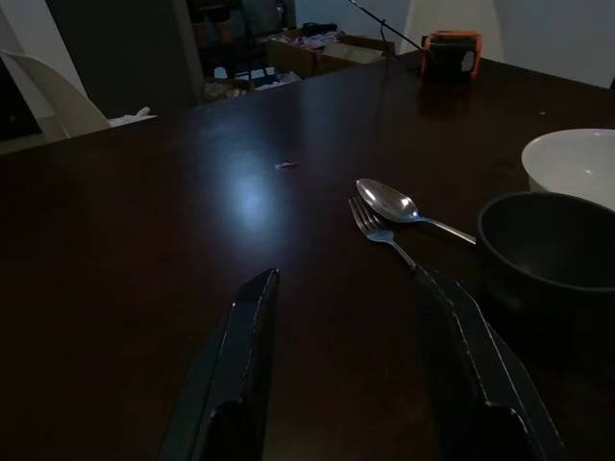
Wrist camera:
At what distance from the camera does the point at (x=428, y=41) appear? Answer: about 66.9 cm
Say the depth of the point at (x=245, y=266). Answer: about 33.8 cm
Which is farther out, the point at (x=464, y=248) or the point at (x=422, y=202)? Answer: the point at (x=422, y=202)
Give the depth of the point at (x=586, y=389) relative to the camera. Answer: about 22.8 cm
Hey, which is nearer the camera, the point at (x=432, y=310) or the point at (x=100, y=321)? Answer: the point at (x=432, y=310)
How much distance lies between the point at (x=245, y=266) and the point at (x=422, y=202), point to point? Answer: about 18.8 cm
